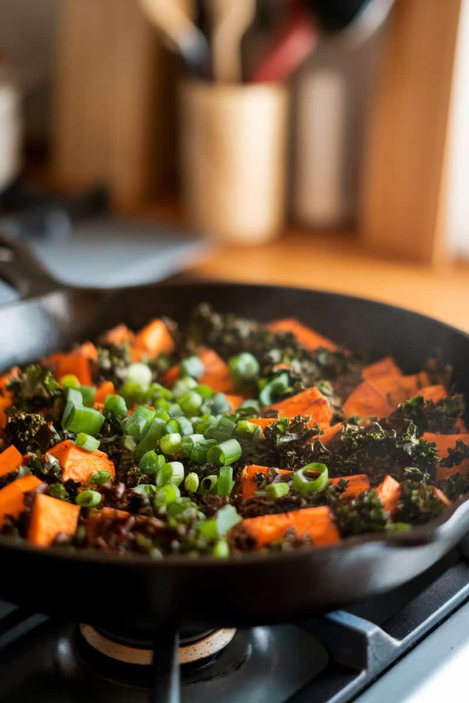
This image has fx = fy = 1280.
[request] What's larger, the chopped green onion at x=150, y=437 or the crispy kale at x=376, y=452?
[reply] In reality, between the chopped green onion at x=150, y=437 and the crispy kale at x=376, y=452, the bigger object is the crispy kale.
[request] What is the length of the orange sweet potato chunk at x=296, y=522 at its widest or tallest, whichever is longer? Give it in inches.
[reply] The actual length of the orange sweet potato chunk at x=296, y=522 is close to 1.7 inches.
[request] The crispy kale at x=376, y=452 to the gas stove burner at x=145, y=651, how far? Give it in inches.
[reply] The straight-line distance between the crispy kale at x=376, y=452 and the gas stove burner at x=145, y=651 is 5.5 inches.
